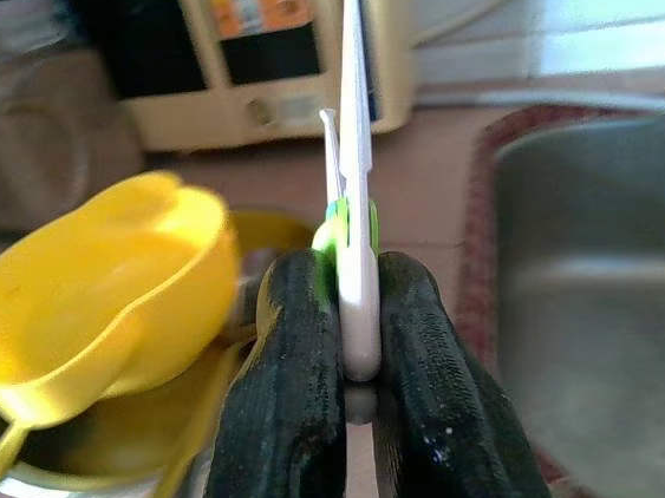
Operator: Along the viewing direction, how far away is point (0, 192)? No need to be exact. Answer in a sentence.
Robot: Relative to the camera, point (0, 192) sits at a depth of 31 centimeters.
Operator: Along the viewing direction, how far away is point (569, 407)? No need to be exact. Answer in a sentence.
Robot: Relative to the camera, point (569, 407) sits at a depth of 35 centimeters.
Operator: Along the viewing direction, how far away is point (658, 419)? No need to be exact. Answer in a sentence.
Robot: Relative to the camera, point (658, 419) sits at a depth of 33 centimeters.
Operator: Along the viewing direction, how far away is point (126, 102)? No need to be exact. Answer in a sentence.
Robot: Relative to the camera, point (126, 102) sits at a depth of 37 centimeters.
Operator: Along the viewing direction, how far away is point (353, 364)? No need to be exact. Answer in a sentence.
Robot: Relative to the camera, point (353, 364) sits at a depth of 7 centimeters.
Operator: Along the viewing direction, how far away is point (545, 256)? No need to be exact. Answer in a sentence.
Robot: Relative to the camera, point (545, 256) sits at a depth of 42 centimeters.
